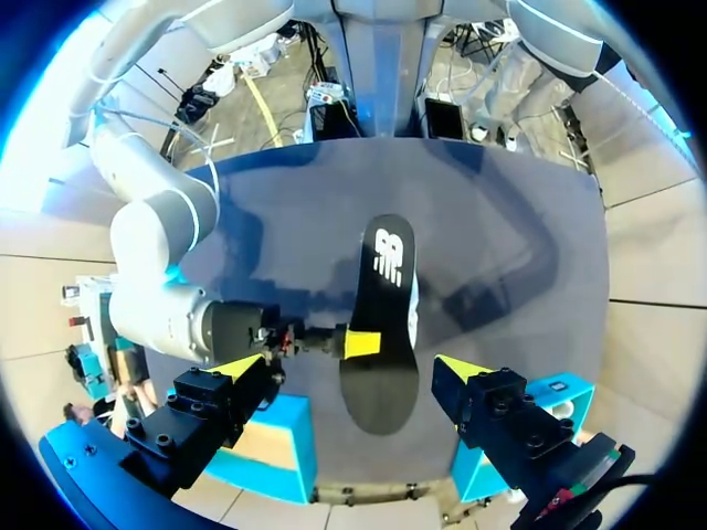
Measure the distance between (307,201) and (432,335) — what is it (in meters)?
0.421

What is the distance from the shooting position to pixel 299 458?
0.387 meters

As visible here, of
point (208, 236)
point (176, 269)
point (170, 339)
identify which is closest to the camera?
point (170, 339)

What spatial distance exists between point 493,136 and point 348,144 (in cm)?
143.0

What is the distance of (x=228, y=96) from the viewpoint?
1461mm

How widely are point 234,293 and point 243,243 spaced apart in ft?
0.420

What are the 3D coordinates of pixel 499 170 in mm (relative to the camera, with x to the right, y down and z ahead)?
(388, -262, 481)

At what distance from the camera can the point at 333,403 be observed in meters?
0.506

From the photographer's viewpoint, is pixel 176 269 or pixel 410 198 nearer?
pixel 176 269

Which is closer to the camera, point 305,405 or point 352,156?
point 305,405

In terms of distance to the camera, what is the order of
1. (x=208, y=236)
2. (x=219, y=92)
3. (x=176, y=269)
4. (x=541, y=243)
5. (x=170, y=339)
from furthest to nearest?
(x=219, y=92), (x=208, y=236), (x=541, y=243), (x=176, y=269), (x=170, y=339)

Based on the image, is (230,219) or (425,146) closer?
(425,146)

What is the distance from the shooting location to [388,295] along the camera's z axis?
23.8 centimetres

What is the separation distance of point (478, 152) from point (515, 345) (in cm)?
50.3

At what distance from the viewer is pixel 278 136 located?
4.492ft

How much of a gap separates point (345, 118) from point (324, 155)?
0.639 metres

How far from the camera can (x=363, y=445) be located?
0.493m

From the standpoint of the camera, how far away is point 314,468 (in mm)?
477

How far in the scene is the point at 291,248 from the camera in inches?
20.78

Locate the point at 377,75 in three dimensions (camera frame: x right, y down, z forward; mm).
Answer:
(82, -622, 549)

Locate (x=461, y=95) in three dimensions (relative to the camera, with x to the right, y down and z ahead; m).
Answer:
(0.833, -1.332, 1.256)

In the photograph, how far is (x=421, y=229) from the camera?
49.9 cm

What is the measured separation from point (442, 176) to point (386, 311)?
41.7cm
